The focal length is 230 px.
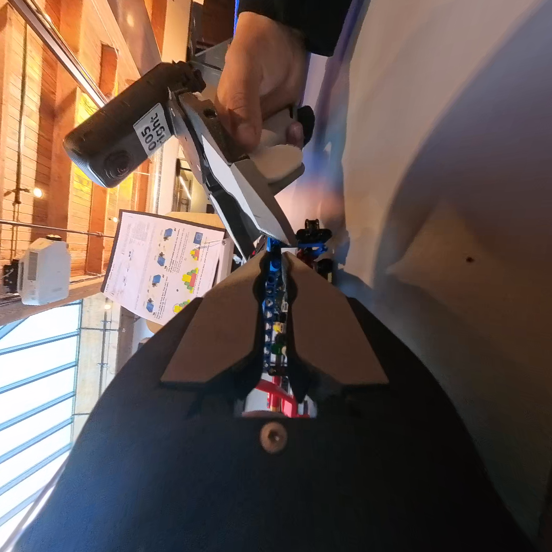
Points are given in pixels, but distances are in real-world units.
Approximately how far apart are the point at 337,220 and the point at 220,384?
5.67 inches

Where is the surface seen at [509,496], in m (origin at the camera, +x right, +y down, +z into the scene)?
(0.062, 0.058, 0.061)

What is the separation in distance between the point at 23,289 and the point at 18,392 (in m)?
3.764

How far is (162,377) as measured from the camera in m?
0.066

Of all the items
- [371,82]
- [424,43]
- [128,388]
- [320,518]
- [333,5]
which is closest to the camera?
[320,518]

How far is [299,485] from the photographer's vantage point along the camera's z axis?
0.043 m

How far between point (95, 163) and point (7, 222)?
11.787 ft

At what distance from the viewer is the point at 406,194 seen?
4.31 inches

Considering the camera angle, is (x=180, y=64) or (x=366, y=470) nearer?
(x=366, y=470)

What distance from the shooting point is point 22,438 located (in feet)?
15.352

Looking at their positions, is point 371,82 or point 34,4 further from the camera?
point 34,4

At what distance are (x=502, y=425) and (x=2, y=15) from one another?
468.2 centimetres

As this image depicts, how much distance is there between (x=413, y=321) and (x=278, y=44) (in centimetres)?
22.3

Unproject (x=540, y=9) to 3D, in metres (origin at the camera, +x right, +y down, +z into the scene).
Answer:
(0.077, -0.078, 0.067)

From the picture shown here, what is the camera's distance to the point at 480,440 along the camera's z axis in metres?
0.069

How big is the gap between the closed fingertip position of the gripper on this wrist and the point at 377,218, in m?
0.064

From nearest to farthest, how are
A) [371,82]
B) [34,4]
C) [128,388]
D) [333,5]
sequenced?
[128,388], [371,82], [333,5], [34,4]

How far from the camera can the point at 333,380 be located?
0.065 metres

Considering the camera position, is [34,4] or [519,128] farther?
[34,4]

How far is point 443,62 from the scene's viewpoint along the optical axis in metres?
0.098

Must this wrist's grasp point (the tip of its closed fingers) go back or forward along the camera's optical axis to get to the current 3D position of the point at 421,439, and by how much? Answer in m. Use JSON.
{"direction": "back", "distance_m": 0.099}

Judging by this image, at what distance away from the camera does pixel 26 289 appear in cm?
251.0

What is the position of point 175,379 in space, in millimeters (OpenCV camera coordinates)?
(-28, 29, 65)

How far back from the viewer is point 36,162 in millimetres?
3345

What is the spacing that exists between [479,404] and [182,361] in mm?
91

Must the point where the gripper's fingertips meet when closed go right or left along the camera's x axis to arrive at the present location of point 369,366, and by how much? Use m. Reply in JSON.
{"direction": "right", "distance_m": 0.028}

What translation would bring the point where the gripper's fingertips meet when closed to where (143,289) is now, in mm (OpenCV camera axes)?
(-378, 52, 507)
